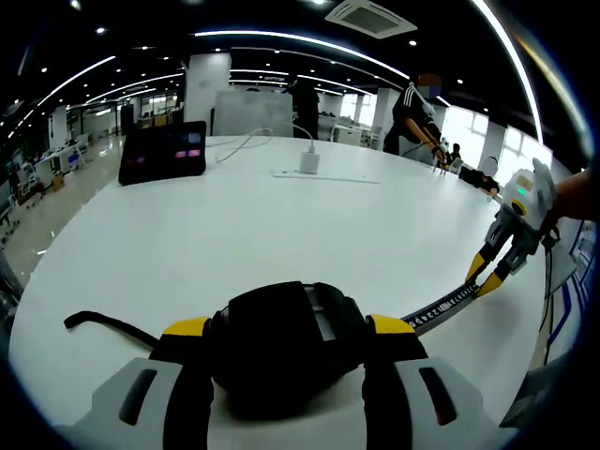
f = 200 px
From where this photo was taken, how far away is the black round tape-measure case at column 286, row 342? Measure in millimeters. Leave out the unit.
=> 68
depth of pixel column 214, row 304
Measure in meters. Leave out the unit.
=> 0.160
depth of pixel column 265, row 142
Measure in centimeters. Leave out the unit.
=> 80.8
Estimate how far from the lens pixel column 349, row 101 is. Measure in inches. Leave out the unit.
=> 207.8
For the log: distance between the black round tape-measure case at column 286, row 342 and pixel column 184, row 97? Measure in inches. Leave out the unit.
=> 206.3
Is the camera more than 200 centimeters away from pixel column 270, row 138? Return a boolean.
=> False
